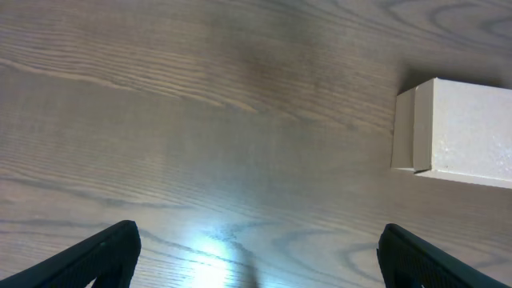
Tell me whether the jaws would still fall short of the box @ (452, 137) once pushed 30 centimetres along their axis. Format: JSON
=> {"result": false}
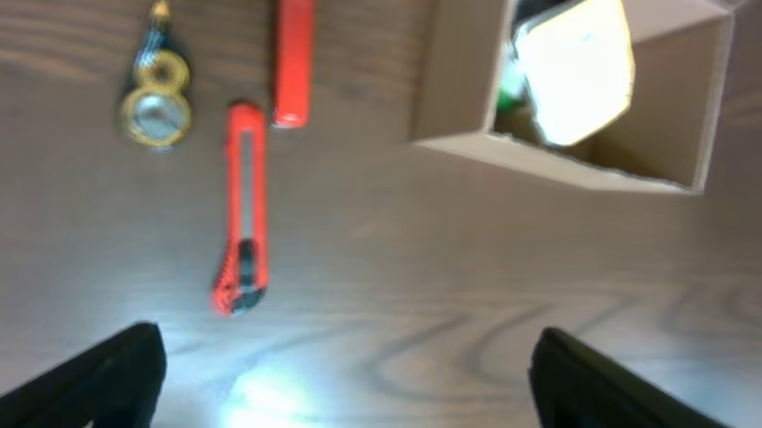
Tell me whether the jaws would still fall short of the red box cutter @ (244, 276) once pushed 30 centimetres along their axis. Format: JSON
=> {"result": false}
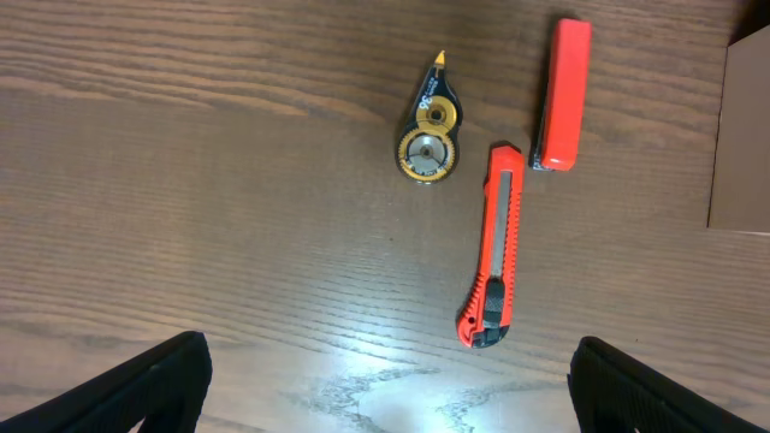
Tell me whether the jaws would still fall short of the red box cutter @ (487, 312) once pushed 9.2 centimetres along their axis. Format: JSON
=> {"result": true}
